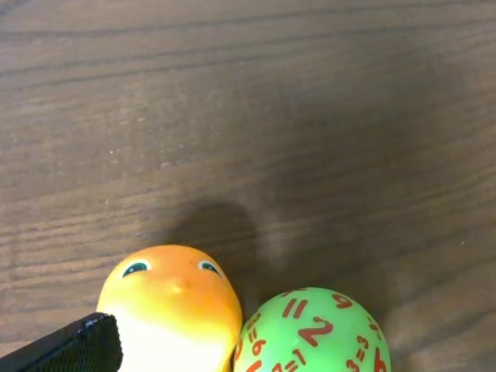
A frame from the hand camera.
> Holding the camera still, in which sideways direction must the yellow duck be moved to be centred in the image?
right
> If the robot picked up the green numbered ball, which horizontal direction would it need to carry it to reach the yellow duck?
left
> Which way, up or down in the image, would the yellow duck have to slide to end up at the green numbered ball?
down
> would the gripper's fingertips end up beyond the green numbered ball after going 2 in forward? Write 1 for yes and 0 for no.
1
